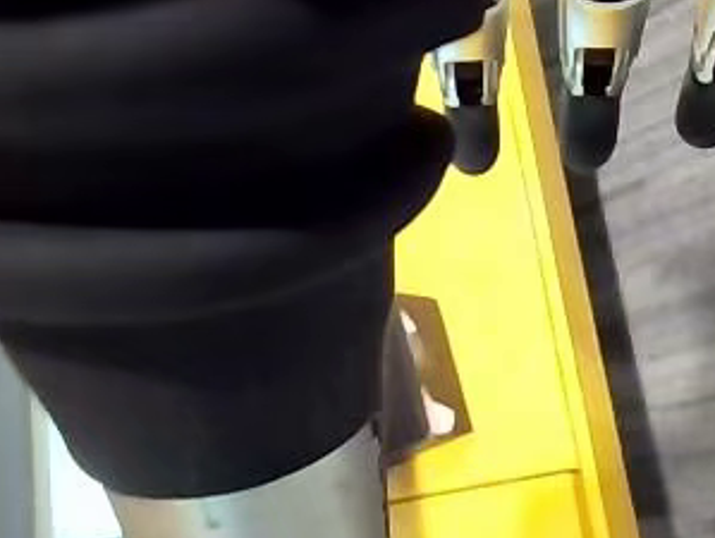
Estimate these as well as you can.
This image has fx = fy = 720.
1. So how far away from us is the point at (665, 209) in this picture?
25.9 in.
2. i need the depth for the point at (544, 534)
18.2 in.
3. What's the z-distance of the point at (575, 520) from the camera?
17.7 in.
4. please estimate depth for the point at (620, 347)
26.2 in.
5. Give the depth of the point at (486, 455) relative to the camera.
19.7 in.
